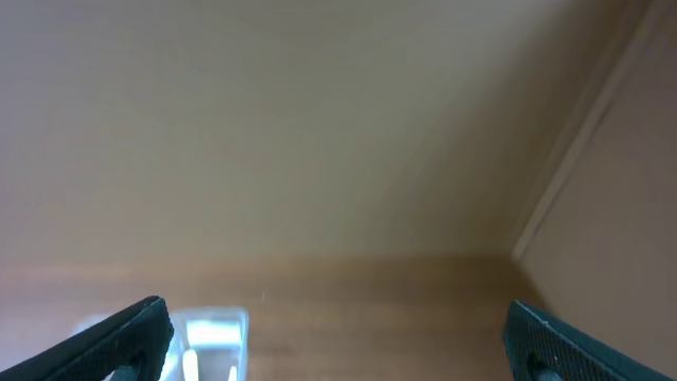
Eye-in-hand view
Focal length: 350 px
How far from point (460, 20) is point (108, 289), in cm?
82.1
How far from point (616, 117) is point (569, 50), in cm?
13.9
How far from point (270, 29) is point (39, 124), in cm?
42.1
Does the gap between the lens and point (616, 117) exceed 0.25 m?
yes
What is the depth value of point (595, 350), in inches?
2.6
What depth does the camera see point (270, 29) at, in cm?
50.3
